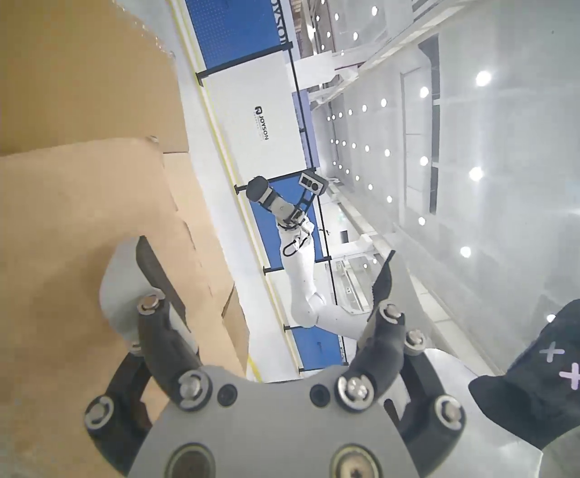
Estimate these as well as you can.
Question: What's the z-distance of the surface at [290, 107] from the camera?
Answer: 250.0 centimetres.

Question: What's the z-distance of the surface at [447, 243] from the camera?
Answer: 451.5 centimetres.

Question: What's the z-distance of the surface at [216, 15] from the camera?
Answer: 214.0 centimetres.

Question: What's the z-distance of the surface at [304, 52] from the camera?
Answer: 472.1 centimetres.

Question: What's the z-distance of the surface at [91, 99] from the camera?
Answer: 13.8 centimetres.

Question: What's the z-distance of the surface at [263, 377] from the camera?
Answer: 263.0 centimetres.

